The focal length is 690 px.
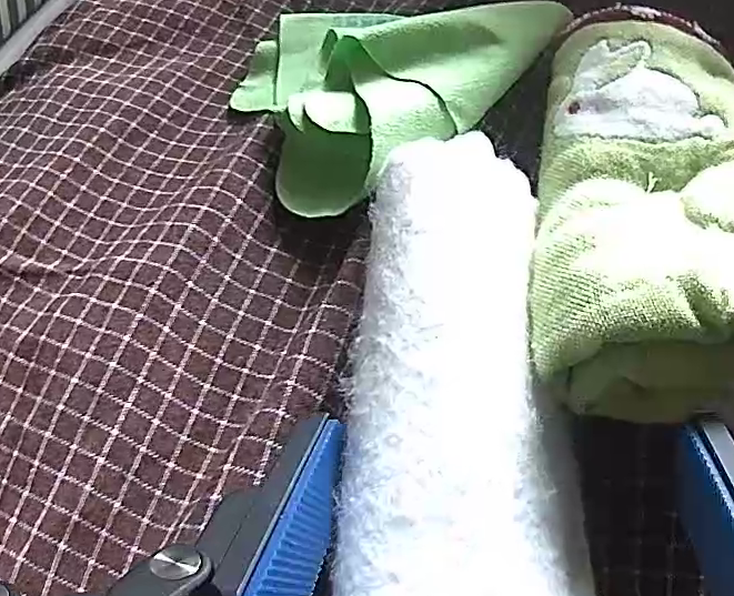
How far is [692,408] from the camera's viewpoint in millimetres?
117

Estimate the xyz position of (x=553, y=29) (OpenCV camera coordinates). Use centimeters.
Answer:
(5.1, -7.6, 17.7)

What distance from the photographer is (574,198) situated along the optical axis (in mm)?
137

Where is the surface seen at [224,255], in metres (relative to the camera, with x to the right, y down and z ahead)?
(-0.033, -0.009, 0.156)

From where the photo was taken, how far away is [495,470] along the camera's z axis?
11.1 centimetres

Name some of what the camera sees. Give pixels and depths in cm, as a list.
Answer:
- checked bedspread [66, 310]: 14.6 cm

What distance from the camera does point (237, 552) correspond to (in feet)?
0.281

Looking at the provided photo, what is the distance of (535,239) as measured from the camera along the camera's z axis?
136 mm

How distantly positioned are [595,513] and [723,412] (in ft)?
0.105

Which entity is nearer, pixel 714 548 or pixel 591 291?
pixel 714 548

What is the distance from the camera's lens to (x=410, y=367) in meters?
0.119

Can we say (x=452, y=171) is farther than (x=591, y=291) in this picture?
Yes

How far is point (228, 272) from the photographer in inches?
6.03

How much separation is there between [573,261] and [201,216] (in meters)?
0.088

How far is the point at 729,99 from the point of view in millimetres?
147

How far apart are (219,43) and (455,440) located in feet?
0.497

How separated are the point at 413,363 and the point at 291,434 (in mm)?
25

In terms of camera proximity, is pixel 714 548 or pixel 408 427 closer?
pixel 714 548
